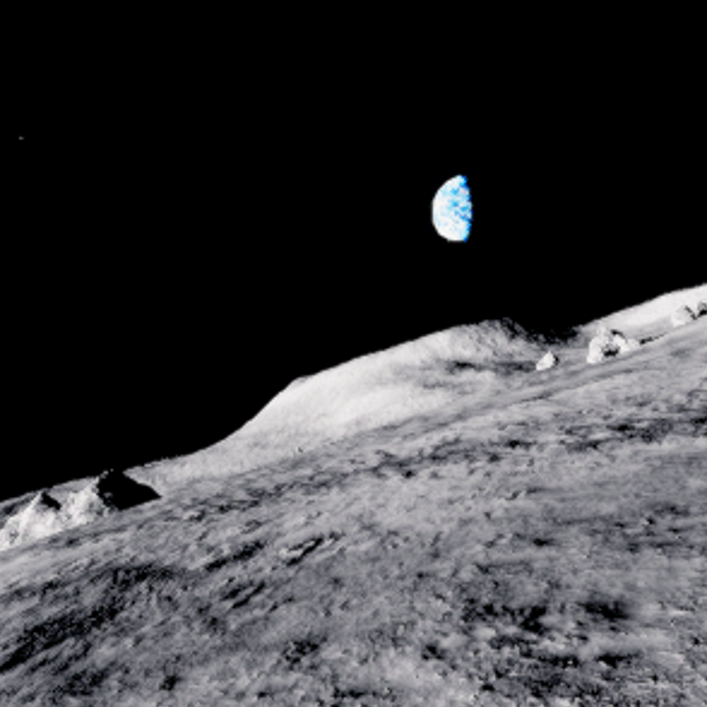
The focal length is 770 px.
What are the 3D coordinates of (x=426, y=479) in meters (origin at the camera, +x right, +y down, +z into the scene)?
(2.64, 4.42, 26.54)

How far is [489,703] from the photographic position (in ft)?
22.1

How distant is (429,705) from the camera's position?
23.3ft

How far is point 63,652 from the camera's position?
1527cm

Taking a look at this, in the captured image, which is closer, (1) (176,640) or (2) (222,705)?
(2) (222,705)

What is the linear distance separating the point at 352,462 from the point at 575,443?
89.0 ft

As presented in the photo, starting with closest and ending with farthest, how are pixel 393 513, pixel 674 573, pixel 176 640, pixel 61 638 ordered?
pixel 674 573
pixel 176 640
pixel 61 638
pixel 393 513

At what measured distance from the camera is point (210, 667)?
10.9 m

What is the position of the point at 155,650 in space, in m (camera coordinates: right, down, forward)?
(-3.20, 4.92, 13.00)

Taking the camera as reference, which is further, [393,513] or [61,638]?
[393,513]

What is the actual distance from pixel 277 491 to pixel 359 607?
32.8 m

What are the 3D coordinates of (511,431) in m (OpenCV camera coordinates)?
(7.51, 3.74, 35.65)

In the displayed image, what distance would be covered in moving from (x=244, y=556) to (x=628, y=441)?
10958mm

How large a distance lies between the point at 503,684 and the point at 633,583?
99.5 inches

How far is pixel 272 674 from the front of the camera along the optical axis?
378 inches

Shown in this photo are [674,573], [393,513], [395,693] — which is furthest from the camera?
[393,513]

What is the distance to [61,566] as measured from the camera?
121ft

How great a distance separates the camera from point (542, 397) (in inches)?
2009

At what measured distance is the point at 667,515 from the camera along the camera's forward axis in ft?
37.1

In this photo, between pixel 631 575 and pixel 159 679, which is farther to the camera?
pixel 159 679

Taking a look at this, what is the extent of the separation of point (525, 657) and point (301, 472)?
50461 millimetres

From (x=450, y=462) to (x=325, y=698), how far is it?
22150 mm

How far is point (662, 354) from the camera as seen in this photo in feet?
175
